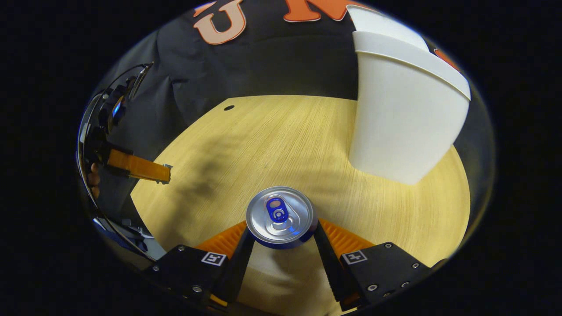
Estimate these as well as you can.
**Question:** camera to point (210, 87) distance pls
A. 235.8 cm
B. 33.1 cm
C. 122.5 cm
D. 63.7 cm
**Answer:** D. 63.7 cm

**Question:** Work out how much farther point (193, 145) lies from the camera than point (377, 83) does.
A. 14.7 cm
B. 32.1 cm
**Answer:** B. 32.1 cm

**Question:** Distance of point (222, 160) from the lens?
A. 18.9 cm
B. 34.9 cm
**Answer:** B. 34.9 cm

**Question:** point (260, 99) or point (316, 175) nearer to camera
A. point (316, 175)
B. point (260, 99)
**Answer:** A. point (316, 175)

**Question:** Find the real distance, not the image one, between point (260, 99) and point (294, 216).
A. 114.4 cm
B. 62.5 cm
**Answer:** B. 62.5 cm

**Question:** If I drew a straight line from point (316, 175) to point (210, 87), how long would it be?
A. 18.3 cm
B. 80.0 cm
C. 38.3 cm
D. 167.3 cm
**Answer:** B. 80.0 cm

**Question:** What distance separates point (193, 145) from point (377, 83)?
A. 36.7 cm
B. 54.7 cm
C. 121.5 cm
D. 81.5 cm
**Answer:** B. 54.7 cm

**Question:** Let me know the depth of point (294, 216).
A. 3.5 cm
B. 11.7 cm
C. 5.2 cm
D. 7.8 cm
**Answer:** B. 11.7 cm

